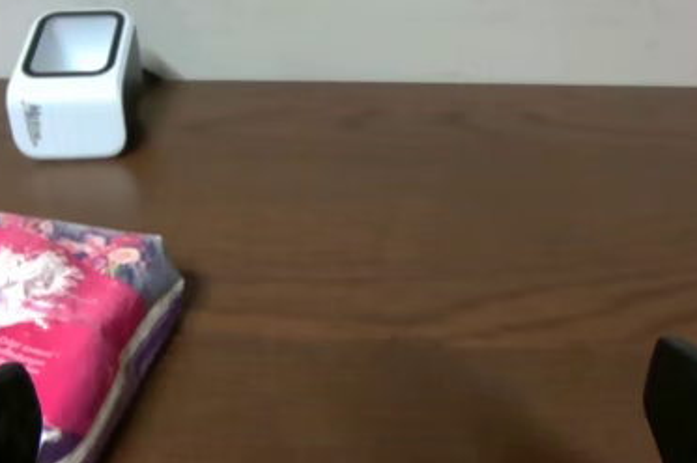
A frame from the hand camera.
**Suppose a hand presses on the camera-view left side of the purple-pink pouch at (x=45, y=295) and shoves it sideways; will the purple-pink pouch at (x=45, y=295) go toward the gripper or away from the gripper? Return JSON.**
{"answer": "toward the gripper"}

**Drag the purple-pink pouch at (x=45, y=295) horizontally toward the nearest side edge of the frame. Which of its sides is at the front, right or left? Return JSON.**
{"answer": "left"}

